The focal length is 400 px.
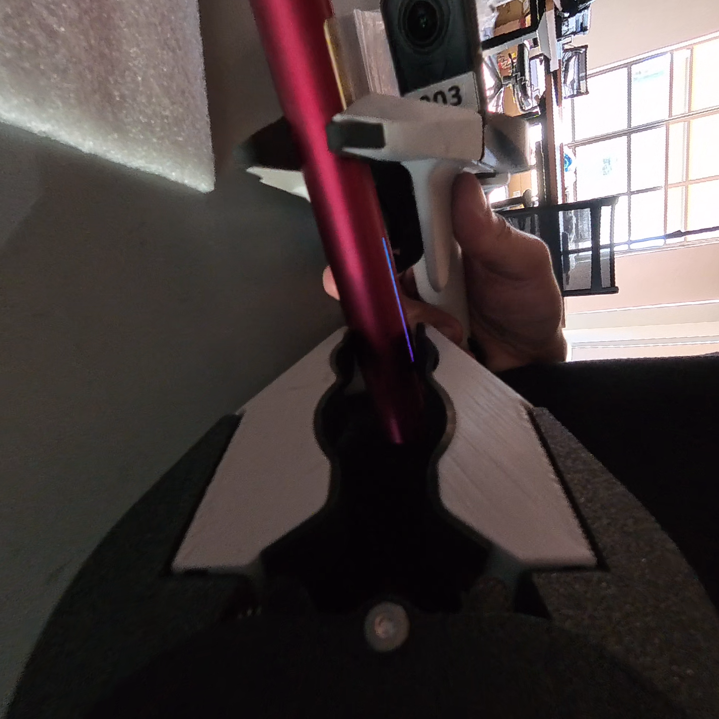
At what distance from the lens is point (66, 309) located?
0.10 m

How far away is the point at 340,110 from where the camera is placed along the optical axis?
0.351 ft

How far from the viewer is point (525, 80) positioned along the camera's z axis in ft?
11.74

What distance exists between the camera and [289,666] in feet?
0.16

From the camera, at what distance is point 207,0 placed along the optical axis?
0.14 metres

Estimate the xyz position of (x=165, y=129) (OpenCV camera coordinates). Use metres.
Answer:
(-0.057, -0.069, 0.126)

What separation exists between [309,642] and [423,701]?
15 millimetres

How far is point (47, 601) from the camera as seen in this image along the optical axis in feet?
0.32

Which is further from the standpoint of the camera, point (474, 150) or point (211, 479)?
point (474, 150)

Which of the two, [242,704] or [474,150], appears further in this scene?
[474,150]

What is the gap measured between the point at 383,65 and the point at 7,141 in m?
0.18

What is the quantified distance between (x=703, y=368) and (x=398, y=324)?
0.18 meters

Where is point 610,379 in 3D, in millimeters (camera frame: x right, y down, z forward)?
(142, 11, 214)

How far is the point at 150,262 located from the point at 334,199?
57 millimetres

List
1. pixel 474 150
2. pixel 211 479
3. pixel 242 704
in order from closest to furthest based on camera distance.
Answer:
pixel 242 704, pixel 211 479, pixel 474 150

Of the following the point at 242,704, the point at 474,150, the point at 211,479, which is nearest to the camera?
the point at 242,704

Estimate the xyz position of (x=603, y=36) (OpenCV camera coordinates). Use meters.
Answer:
(2.977, -3.927, 4.693)

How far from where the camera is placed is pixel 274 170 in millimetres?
115

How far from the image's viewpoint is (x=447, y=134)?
122mm

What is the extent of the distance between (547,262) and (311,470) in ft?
0.56

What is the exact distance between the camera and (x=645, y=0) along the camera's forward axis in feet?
14.53

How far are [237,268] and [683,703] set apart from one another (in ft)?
0.51
